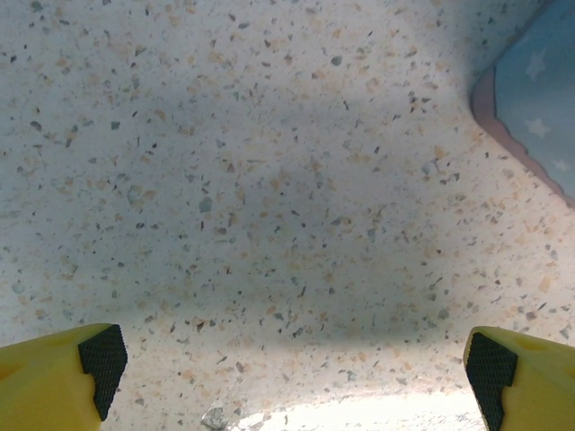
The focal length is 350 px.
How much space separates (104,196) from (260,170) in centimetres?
5.1

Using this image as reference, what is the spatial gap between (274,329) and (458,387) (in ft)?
0.211

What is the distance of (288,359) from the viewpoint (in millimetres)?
114

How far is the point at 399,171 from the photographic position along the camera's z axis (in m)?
0.113

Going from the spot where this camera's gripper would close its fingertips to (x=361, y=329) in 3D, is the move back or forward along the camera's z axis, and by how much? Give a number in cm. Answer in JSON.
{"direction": "forward", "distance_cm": 2.1}

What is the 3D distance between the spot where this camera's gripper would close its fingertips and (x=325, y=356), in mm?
27

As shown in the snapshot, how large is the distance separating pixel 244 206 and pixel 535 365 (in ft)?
0.274

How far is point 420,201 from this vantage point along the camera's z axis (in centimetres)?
11.3

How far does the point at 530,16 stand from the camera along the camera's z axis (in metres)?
0.112

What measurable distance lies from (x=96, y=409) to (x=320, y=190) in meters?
0.084

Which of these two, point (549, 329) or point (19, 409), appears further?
point (549, 329)

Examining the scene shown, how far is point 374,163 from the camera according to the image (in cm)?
11.3

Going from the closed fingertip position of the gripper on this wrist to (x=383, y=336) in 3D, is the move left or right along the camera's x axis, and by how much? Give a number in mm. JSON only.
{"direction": "right", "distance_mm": 30}

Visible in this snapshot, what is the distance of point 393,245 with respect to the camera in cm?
11.4

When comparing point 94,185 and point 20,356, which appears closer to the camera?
point 20,356

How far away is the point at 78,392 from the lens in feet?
0.250

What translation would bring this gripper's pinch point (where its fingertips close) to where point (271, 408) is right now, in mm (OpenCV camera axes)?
(-6, 30, 22)

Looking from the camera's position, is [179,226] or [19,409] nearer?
[19,409]

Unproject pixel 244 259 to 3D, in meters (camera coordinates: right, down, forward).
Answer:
(-0.014, 0.015, 0.114)

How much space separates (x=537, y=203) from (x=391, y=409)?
0.083 meters

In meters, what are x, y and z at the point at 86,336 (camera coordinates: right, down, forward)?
(-0.047, 0.028, 0.081)

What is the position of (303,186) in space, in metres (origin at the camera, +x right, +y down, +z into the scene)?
(0.005, -0.009, 0.113)

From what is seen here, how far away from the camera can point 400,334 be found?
11.4cm

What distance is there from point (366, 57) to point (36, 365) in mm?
118

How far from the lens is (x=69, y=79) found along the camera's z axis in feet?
0.367
